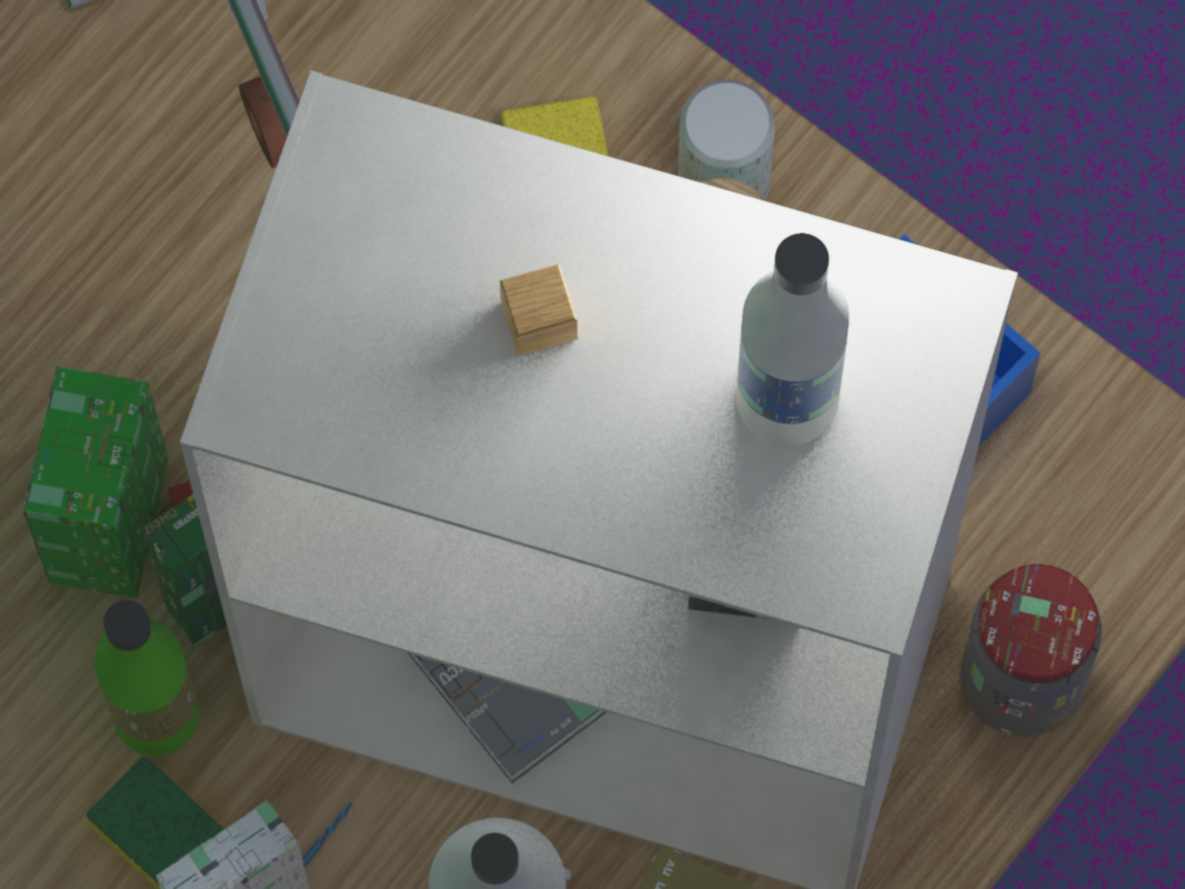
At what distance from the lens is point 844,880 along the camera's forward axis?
11.424 ft

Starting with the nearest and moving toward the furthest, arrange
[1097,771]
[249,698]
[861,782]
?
[861,782] < [249,698] < [1097,771]

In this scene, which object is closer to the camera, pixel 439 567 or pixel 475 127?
pixel 475 127

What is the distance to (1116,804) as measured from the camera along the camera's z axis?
13.988 feet

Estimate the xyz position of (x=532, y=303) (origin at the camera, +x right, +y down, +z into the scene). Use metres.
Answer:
(-0.034, -0.081, 2.917)

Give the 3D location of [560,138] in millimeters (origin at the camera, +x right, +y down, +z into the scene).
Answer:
(-23, -219, 3626)

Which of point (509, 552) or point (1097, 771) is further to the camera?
point (1097, 771)

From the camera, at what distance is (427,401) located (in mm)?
2937

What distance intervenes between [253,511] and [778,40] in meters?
1.379

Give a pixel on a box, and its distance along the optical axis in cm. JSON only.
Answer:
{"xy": [96, 481], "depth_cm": 340.3}

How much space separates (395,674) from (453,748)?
6.7 centimetres

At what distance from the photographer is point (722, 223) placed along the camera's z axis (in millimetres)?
2971

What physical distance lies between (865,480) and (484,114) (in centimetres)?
82.4

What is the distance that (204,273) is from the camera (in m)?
3.629

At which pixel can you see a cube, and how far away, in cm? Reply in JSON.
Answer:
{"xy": [538, 309], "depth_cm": 291.6}

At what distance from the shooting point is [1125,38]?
448.1 centimetres

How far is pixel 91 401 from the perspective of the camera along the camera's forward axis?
3.421 m

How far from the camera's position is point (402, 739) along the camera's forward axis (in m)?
3.514

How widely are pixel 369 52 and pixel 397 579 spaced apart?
58.8cm
